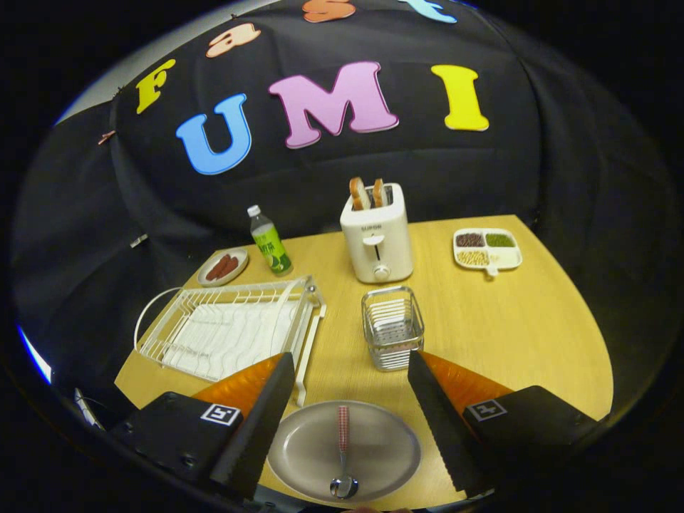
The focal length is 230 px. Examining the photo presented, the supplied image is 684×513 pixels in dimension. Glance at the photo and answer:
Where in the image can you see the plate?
[382,449]

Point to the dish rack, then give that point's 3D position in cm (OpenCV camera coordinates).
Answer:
(226, 328), at (-25.9, 18.0, 44.9)

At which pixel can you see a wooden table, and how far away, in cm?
[517, 335], 26.7 cm

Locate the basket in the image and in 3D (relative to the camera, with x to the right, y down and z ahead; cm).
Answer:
(392,328), at (8.0, 13.1, 34.6)

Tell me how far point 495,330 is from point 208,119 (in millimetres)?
1024

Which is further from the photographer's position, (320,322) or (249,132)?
(249,132)

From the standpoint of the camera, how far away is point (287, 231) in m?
0.837

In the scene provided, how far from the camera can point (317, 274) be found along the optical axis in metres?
0.555

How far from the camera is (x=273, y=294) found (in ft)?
1.651

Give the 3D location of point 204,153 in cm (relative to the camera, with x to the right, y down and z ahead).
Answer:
(-49.4, -42.8, 65.2)

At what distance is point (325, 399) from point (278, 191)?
70.3cm

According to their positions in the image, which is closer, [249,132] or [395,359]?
[395,359]

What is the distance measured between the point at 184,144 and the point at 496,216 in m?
1.114

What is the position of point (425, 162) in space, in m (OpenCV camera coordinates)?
(0.255, -0.342, 0.643)

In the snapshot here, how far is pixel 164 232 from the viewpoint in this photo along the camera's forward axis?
2.827 feet

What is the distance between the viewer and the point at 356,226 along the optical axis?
0.399 meters

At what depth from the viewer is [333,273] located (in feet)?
1.777

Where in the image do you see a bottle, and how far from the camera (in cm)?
(270, 242), 53.4 cm

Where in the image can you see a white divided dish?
(486, 249)

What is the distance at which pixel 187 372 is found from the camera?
35.4cm

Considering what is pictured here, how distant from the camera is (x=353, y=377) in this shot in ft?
0.982

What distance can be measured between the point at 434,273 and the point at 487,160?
0.531 metres

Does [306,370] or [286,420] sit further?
[306,370]
